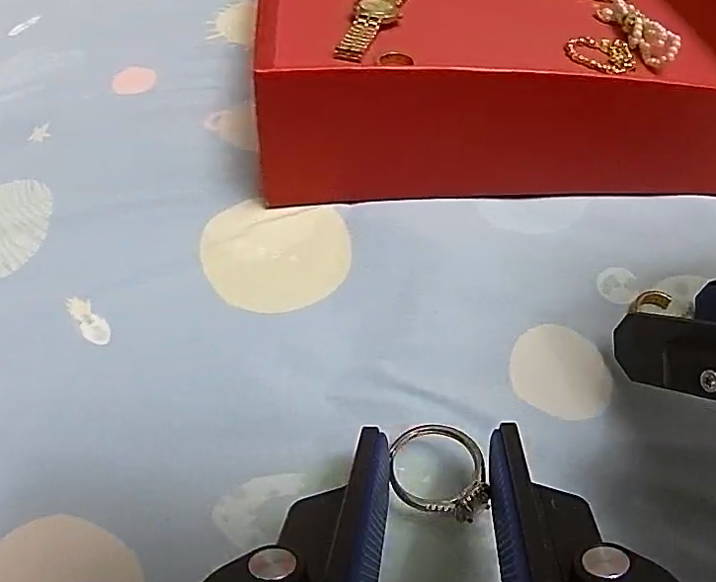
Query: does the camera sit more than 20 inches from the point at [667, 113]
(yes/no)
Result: no
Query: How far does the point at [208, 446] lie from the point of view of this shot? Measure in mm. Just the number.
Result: 142
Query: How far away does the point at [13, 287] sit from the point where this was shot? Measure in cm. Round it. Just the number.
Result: 17
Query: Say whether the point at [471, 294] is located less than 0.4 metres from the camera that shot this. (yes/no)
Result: yes
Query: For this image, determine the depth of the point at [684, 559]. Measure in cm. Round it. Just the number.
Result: 12
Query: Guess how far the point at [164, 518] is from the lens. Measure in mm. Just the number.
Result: 130
